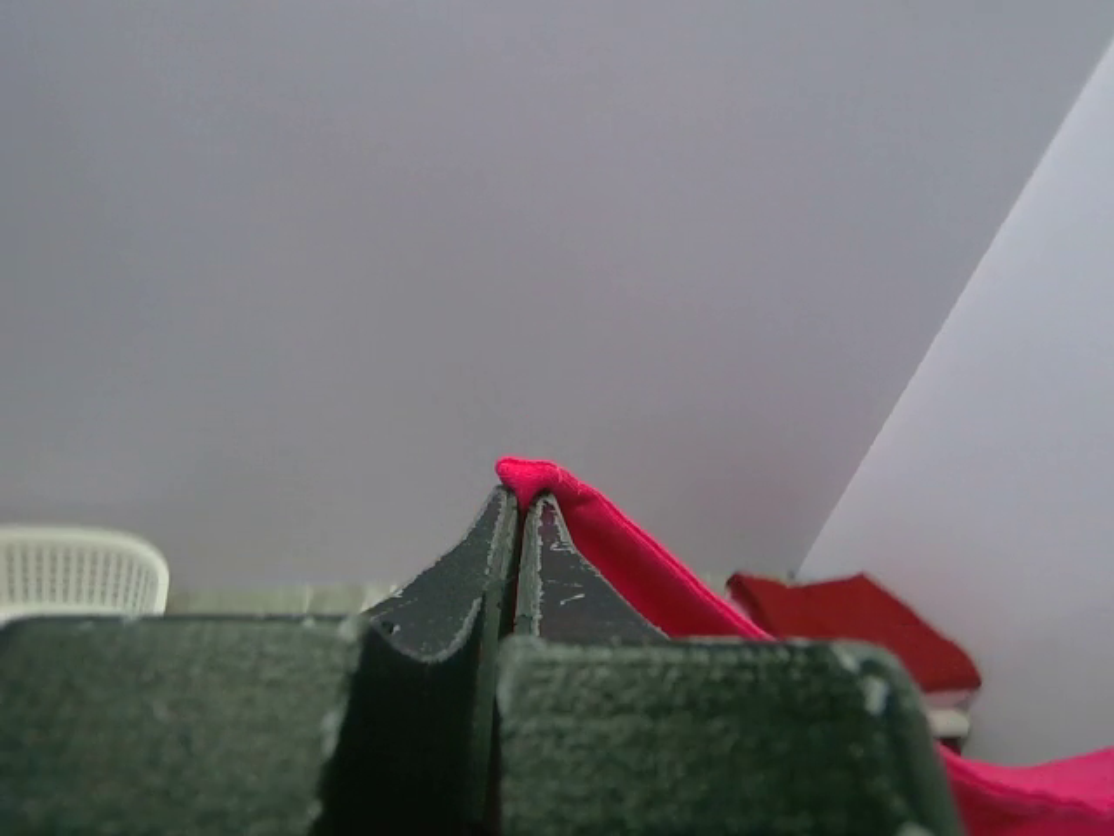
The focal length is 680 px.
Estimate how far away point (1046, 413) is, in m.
0.823
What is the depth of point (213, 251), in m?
0.593
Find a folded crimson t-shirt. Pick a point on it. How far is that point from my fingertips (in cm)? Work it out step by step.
Where the fingertips would meet: pixel (527, 503), depth ≈ 14.9 cm
Folded crimson t-shirt: pixel (853, 619), depth ≈ 91.1 cm
Ahead = object depth - fingertip depth = 91.1 - 14.9 = 76.2 cm
Right of the fingertips ≈ 40.9 cm
Down from the fingertips ≈ 24.7 cm
Straight-line distance = sqrt(ahead^2 + right^2 + down^2) = sqrt(76.2^2 + 40.9^2 + 24.7^2) = 89.9 cm
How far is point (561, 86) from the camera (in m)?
0.615
